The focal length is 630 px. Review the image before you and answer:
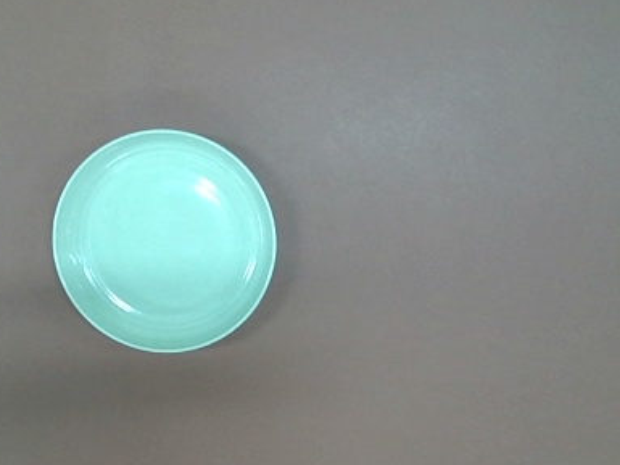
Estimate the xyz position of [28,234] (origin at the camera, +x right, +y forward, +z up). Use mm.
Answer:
(-261, 564, -1)

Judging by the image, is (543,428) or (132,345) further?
(543,428)

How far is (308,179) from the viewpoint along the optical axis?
575 millimetres

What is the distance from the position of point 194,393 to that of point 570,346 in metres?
0.362

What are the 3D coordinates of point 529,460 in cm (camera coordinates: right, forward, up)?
(21.5, 60.3, -22.4)

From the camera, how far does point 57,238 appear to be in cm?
53.7

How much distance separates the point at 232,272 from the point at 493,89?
0.286 meters

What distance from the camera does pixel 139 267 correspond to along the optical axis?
567mm

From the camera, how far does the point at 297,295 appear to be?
0.581m

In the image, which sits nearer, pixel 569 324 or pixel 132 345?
pixel 132 345

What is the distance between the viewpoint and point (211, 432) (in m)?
0.584

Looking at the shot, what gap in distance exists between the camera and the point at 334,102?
1.877 feet

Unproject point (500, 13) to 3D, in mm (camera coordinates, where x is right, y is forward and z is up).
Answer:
(166, 575, 191)

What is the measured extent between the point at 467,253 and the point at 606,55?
8.34 inches

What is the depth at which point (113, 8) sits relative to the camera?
557mm

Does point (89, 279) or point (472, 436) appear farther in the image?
point (472, 436)

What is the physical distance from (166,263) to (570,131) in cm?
38.6

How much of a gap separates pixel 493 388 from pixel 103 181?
41.3 cm

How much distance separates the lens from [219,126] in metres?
0.568

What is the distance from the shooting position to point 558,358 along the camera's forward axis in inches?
23.53

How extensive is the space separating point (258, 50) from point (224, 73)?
3.6 cm
